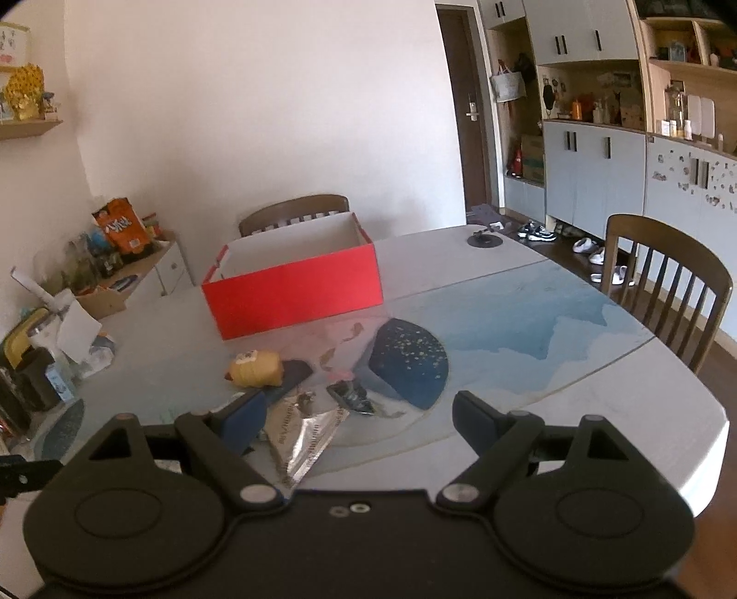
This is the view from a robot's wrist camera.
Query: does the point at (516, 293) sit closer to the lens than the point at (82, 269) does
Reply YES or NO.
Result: YES
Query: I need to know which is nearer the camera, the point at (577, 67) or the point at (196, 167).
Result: point at (196, 167)
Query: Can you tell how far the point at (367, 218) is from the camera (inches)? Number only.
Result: 52.0
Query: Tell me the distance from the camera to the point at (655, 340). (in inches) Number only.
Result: 12.9
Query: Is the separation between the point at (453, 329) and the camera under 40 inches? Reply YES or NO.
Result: YES
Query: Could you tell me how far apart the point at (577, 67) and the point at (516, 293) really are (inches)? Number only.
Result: 82.7
